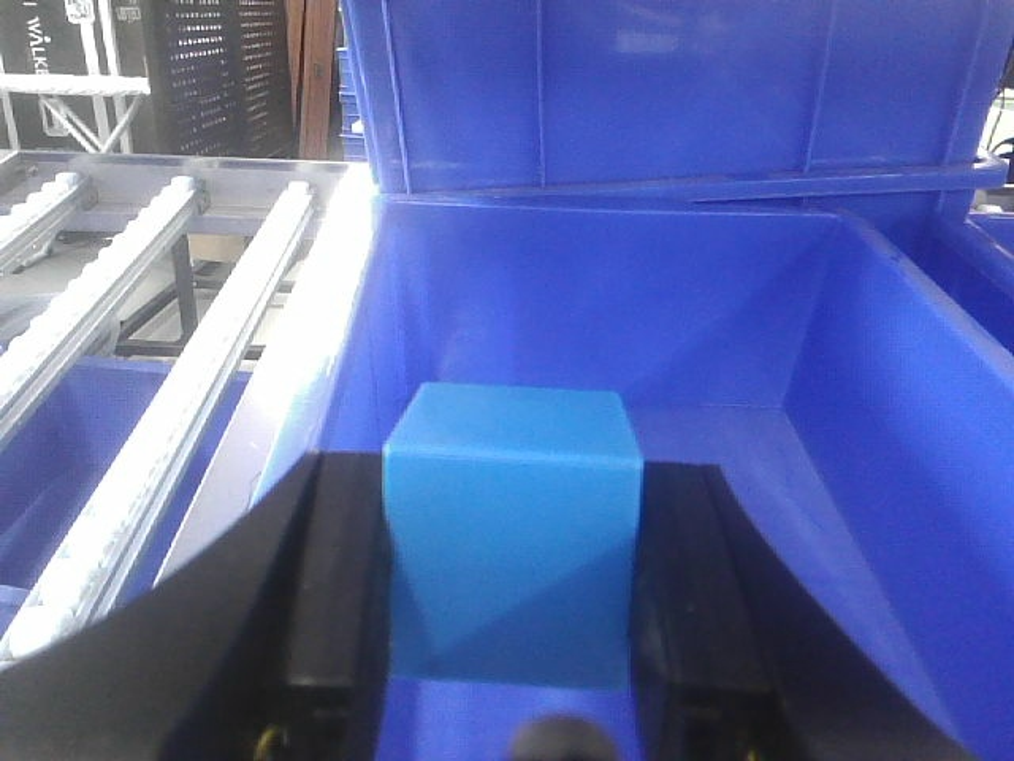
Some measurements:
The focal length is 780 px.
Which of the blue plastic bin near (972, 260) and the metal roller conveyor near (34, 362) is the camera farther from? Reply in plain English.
In terms of distance to the camera, between the blue plastic bin near (972, 260) and the metal roller conveyor near (34, 362) the larger belongs to the metal roller conveyor.
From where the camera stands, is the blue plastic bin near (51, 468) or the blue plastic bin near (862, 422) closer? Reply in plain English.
Between the blue plastic bin near (862, 422) and the blue plastic bin near (51, 468), the nearer to the camera turns out to be the blue plastic bin near (862, 422).
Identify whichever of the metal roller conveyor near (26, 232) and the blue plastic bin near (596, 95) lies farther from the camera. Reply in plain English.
Checking the metal roller conveyor near (26, 232) against the blue plastic bin near (596, 95), the farther from the camera turns out to be the metal roller conveyor.
